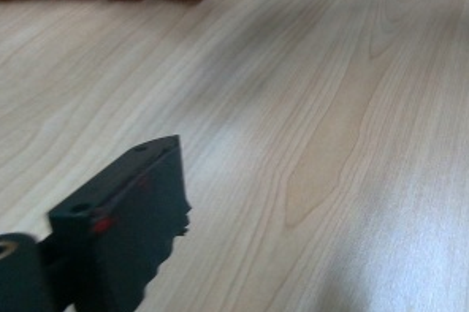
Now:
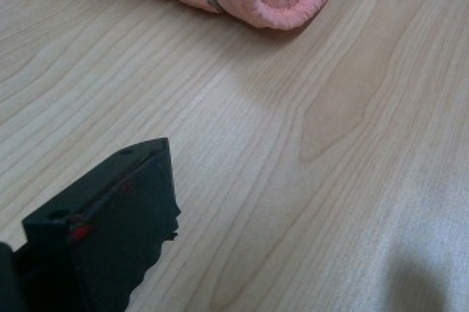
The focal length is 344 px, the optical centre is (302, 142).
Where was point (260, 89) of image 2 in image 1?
[248, 157]
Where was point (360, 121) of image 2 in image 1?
[336, 185]
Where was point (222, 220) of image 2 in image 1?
[220, 288]
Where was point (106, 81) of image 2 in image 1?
[108, 154]
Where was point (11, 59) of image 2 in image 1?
[17, 134]
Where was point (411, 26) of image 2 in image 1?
[380, 85]
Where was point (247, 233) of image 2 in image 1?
[243, 298]
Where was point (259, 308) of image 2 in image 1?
out of view
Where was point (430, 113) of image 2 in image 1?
[396, 174]
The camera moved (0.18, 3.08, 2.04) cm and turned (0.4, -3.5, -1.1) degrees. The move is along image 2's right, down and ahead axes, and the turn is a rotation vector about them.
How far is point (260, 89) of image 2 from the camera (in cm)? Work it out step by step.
Same point in image 1: (248, 157)
Lens distortion: small
Without the rotation = (248, 157) rotated by (-0.4, 3.5, 1.1) degrees = (269, 158)
Parallax in y = 158 - 89 = 69 px
Pixels from centre = 158 - 142 = 16 px
Depth = (focal length * move down - pixels from centre * move ahead) / parallax = (344 * 3.08 - 16 * 2.04) / 69 = (1059.52 - 32.64) / 69 = 1026.88 / 69 = 14.9 cm
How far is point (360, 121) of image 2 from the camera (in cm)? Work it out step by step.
Same point in image 1: (336, 185)
Lens distortion: small
Without the rotation = (336, 185) rotated by (-0.4, 3.5, 1.1) degrees = (357, 189)
Parallax in y = 189 - 121 = 68 px
Pixels from centre = 189 - 142 = 47 px
Depth = (focal length * move down - pixels from centre * move ahead) / parallax = (344 * 3.08 - 47 * 2.04) / 68 = (1059.52 - 95.88) / 68 = 963.64 / 68 = 14.2 cm
